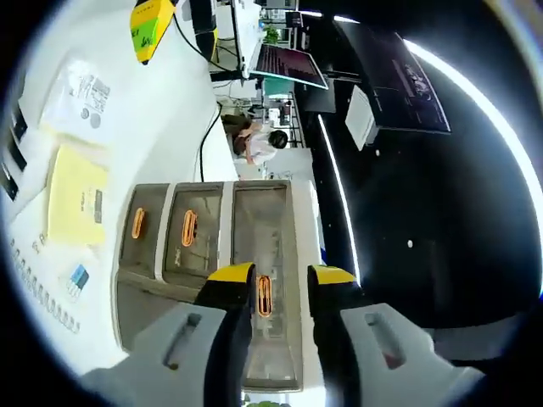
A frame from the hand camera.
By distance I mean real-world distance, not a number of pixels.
straight-line distance point (330, 256) to point (389, 137): 3.447 m
camera range to point (171, 147): 0.287 m
viewer distance to point (180, 242): 0.149 m
point (127, 155) depth from viewpoint: 0.167 m
point (330, 256) distance from lens: 4.548 m
